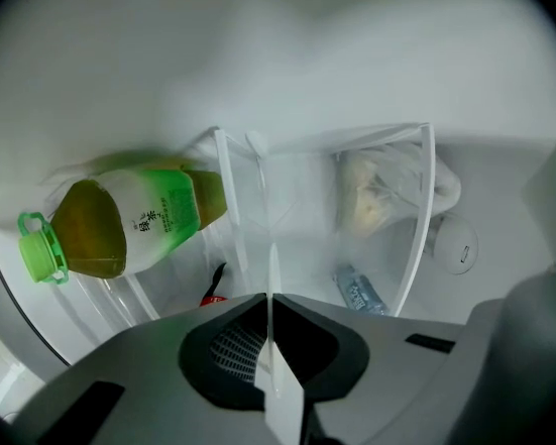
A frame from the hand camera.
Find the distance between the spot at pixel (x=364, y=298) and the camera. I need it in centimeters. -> 32.0cm.
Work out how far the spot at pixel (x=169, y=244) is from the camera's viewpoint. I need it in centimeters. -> 11.8cm.
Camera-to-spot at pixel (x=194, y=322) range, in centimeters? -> 6.3cm.
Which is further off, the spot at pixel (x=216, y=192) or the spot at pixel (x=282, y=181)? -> The spot at pixel (x=282, y=181).
